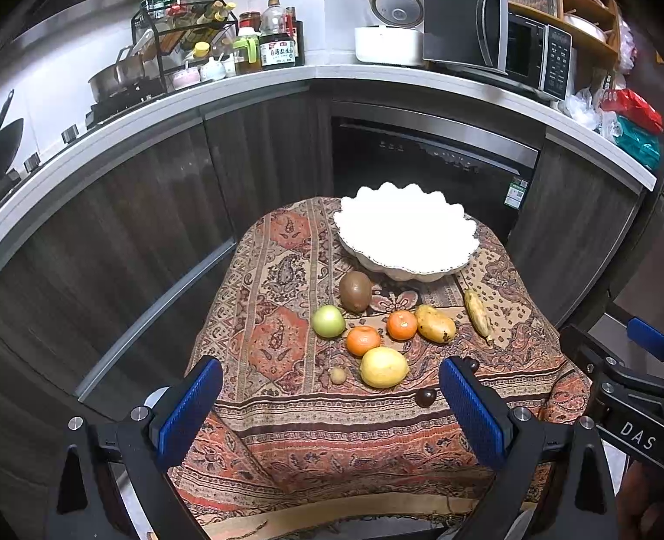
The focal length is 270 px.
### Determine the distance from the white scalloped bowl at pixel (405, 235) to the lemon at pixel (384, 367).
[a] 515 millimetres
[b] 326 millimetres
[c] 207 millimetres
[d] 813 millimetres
b

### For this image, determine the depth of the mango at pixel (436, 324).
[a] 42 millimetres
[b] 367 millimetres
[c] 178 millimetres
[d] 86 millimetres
b

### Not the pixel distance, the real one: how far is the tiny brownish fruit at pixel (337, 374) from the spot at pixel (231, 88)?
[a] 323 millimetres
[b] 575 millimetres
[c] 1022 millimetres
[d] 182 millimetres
b

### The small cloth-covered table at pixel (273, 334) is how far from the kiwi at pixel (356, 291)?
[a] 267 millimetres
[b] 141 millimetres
b

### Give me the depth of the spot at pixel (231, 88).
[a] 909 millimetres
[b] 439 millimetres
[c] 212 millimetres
b

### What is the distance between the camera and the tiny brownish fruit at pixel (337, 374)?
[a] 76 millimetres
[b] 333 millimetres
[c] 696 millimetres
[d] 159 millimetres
b

